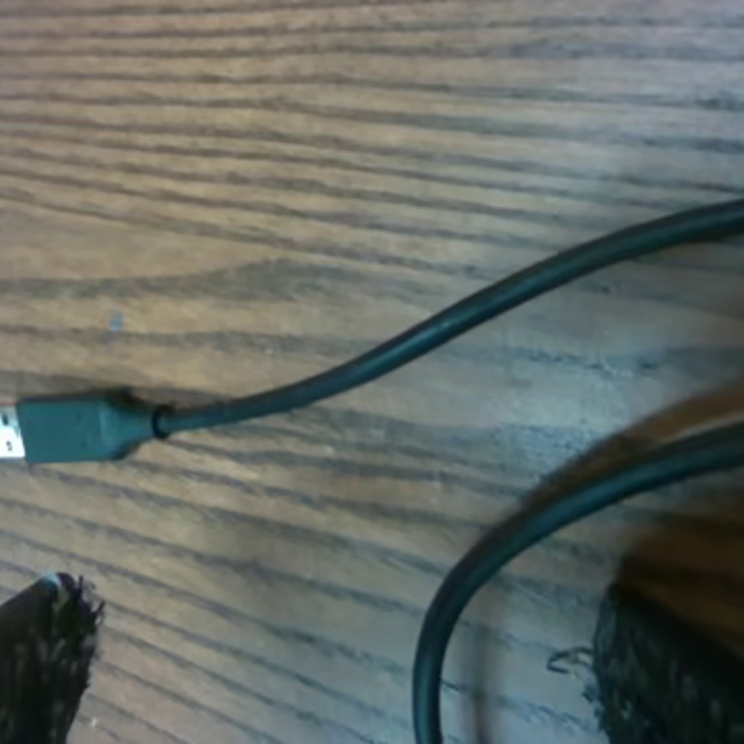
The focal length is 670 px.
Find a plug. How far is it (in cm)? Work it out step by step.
Position in the image: (91, 426)
Endpoints: (72, 395), (75, 461)
Size in pixels = √((75 − 72)² + (461 − 395)²) = 66 px
Physical size ≈ 1.4 cm
Depth = focal length × physical size ÷ size in pixels = 670 × 1.4 ÷ 66 = 14.2 cm
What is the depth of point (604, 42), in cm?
9.5
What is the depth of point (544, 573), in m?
0.10
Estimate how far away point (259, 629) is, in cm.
12.6
